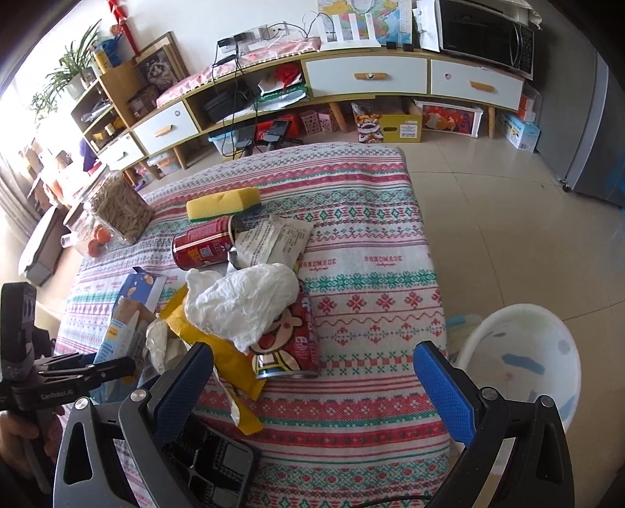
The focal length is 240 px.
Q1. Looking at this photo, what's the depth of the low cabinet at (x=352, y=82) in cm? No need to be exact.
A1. 70cm

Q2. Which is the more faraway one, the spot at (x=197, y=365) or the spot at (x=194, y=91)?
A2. The spot at (x=194, y=91)

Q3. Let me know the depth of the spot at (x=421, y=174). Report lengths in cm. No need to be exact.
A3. 74cm

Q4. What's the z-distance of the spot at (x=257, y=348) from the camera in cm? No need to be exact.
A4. 17cm

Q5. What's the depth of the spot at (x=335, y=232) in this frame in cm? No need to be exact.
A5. 27cm

